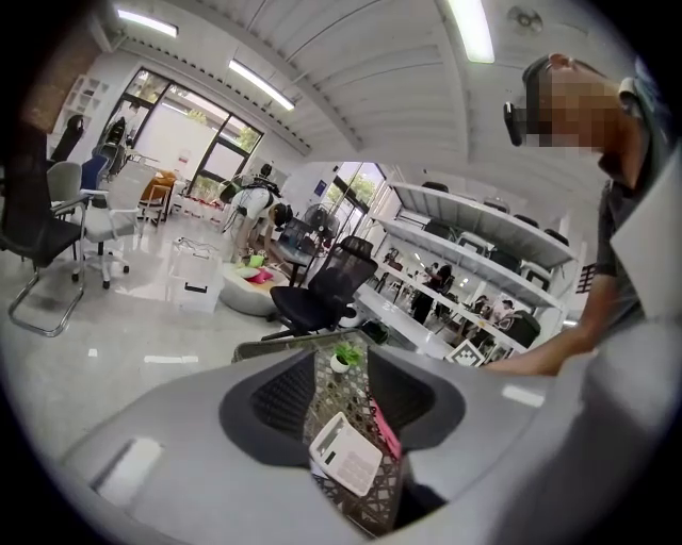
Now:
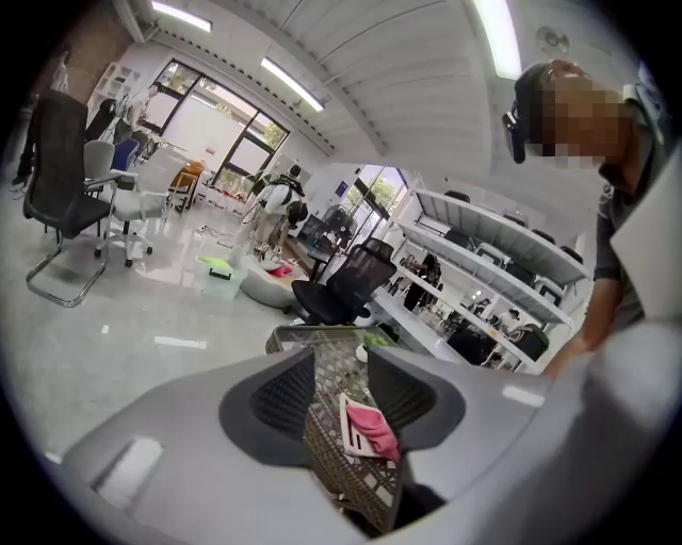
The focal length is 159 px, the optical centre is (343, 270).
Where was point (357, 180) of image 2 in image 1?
[336, 178]
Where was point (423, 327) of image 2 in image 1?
[411, 322]
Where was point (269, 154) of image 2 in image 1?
[243, 158]
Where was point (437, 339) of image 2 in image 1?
[427, 333]
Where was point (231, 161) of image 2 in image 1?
[206, 168]
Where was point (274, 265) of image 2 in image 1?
[254, 272]
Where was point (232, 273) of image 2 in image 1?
[209, 285]
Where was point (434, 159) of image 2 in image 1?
[410, 151]
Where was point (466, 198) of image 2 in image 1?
[444, 188]
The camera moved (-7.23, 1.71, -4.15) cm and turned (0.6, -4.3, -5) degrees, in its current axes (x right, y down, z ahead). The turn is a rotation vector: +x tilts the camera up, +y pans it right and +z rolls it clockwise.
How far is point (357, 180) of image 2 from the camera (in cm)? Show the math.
Match in image 1: (336, 178)
Lens distortion: too large to triangulate
Depth ~ 501.5 cm
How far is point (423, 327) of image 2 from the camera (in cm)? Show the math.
Match in image 1: (411, 322)
Lens distortion: too large to triangulate
Depth ~ 155.8 cm
